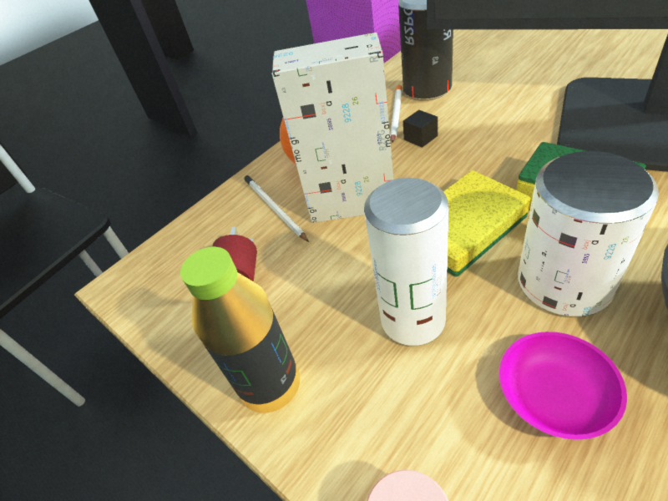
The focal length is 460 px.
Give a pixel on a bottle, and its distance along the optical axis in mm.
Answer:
(240, 331), 282 mm

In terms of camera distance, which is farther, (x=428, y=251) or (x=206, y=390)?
(x=206, y=390)

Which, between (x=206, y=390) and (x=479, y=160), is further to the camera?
(x=479, y=160)

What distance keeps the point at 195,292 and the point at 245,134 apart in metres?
2.293

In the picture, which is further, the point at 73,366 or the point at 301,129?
the point at 73,366

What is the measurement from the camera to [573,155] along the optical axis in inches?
13.09

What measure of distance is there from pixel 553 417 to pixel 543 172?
0.553 feet

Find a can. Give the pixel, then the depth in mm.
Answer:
(584, 230), 300 mm

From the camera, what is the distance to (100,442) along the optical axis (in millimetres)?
1372

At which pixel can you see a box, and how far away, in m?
(336, 122), 0.407 m

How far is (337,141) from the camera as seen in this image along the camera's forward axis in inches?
16.59

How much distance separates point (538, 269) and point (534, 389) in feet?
0.289

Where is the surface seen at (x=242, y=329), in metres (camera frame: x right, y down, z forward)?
(-0.056, 0.048, 0.282)

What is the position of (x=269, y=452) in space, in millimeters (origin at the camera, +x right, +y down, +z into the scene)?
(-46, 145, 333)

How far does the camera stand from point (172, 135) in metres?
2.555

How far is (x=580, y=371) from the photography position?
33.2cm

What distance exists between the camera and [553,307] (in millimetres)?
364

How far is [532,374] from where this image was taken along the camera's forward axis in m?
0.337

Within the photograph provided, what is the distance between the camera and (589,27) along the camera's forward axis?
1.527 ft

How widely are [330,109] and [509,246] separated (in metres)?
0.205
